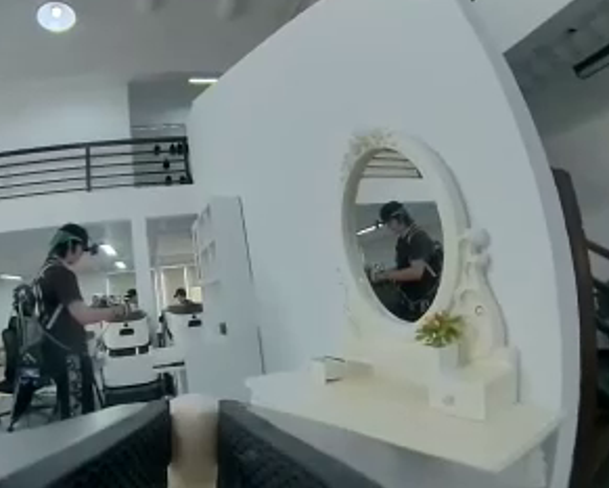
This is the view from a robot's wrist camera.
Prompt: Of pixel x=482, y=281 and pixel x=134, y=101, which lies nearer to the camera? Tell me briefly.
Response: Should be pixel x=482, y=281.

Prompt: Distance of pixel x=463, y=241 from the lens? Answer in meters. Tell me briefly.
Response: 0.84 m or so.

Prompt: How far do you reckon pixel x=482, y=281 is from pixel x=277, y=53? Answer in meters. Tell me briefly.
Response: I'd say 1.58 m.

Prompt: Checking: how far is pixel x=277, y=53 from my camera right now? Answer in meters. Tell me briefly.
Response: It's about 1.68 m away.

